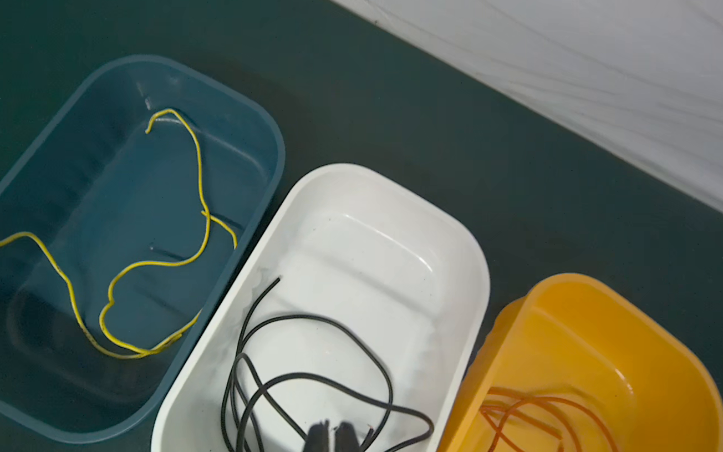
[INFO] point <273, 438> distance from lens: 27.8 cm.
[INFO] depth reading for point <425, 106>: 40.1 cm.
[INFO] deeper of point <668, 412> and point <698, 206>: Point <698, 206>.
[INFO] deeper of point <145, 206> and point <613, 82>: Point <613, 82>.
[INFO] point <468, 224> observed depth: 36.9 cm.
